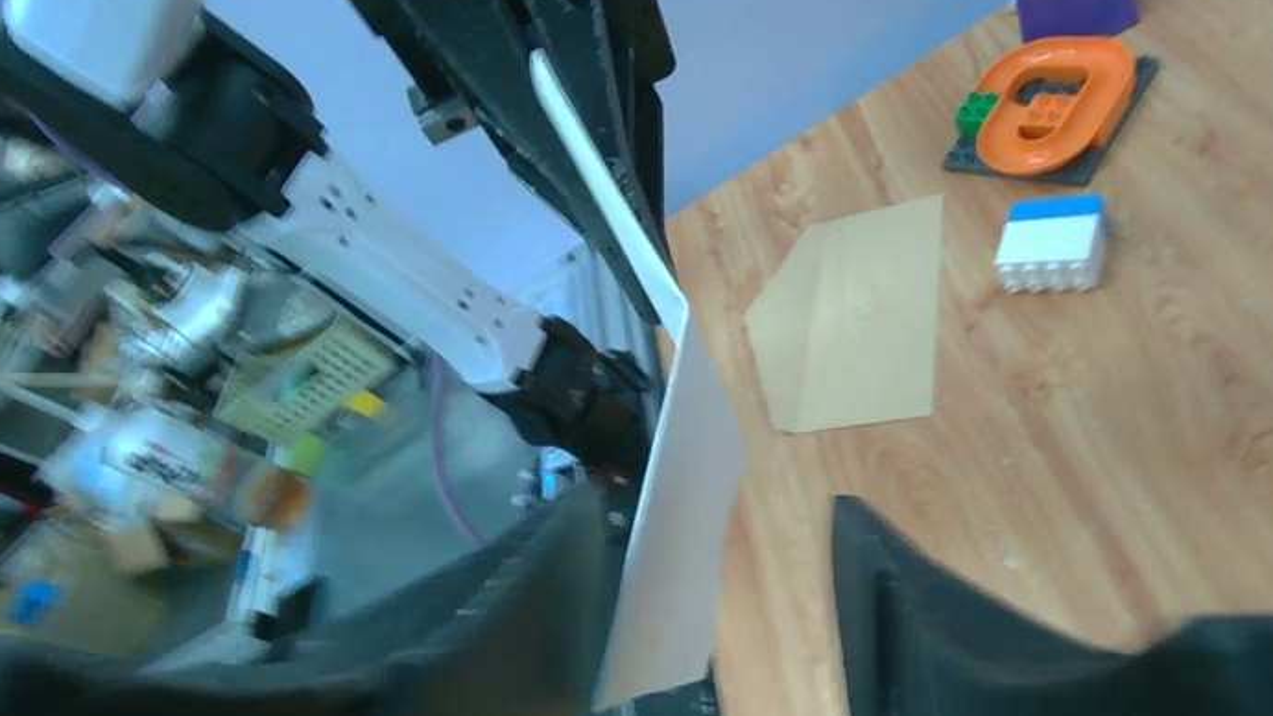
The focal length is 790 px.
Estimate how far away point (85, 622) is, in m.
2.56
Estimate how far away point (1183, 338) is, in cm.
49.7
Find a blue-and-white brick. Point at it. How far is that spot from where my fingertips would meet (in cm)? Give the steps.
Where the fingertips would meet: at (713, 508), depth ≈ 14.9 cm
Blue-and-white brick: at (1054, 231), depth ≈ 55.0 cm
Ahead = object depth - fingertip depth = 55.0 - 14.9 = 40.1 cm
Right of the fingertips ≈ 22.2 cm
Down from the fingertips ≈ -14.4 cm
Straight-line distance = √(ahead² + right² + down²) = √(40.1² + 22.2² + (-14.4)²) = 48.0 cm
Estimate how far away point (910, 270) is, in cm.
64.4
